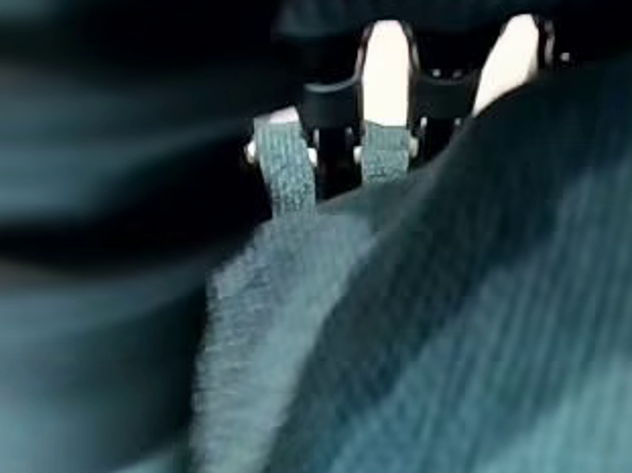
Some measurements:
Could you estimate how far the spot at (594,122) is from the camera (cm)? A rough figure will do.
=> The depth is 9 centimeters.
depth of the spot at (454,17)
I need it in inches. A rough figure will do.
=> 3 inches.
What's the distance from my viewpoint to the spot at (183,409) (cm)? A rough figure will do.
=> 7 centimeters from the camera.
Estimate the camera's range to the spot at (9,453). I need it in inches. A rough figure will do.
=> 2 inches.
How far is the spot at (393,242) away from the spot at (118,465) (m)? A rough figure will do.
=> Best guess: 0.05 meters.
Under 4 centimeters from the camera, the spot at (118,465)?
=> No.
